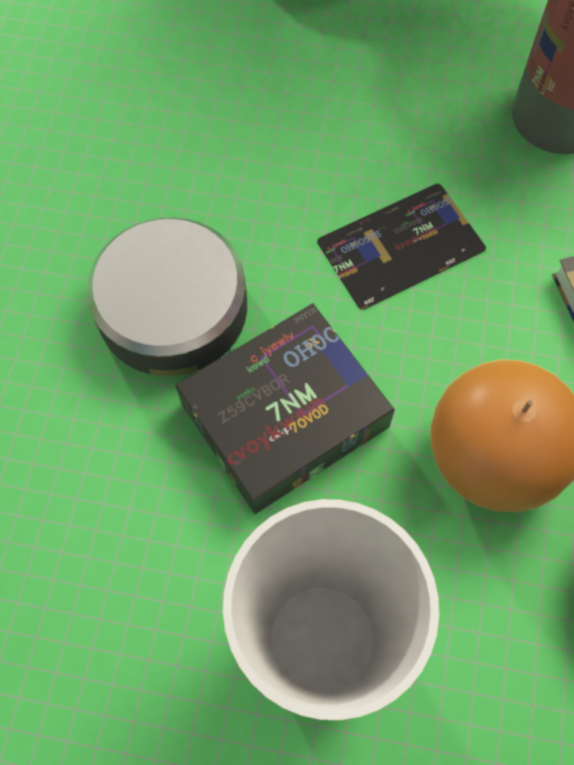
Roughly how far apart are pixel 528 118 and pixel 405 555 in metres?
0.313

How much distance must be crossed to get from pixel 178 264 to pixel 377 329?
0.116 meters

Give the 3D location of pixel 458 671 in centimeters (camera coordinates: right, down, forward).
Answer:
(8.2, 13.9, 41.3)

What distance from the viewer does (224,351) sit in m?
0.470

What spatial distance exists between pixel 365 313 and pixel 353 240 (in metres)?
0.048

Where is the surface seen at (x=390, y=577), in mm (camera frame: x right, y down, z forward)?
(43, 81, 358)

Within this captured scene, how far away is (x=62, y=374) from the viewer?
1.558 feet

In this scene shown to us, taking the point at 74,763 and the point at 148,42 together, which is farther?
the point at 148,42

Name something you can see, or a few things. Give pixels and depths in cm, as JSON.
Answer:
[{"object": "box", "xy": [285, 406], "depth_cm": 43.6}, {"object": "can", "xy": [168, 296], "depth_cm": 45.4}]

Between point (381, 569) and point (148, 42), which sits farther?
point (148, 42)

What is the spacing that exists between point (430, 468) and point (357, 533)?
0.117 metres

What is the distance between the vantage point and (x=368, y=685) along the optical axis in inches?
14.11

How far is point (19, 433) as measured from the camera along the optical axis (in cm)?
46.2

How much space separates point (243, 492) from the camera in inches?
17.06

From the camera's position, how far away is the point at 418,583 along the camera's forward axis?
0.326 meters

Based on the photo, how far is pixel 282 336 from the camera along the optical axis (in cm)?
45.1

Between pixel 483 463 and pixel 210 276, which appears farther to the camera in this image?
pixel 210 276

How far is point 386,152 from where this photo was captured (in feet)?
1.744
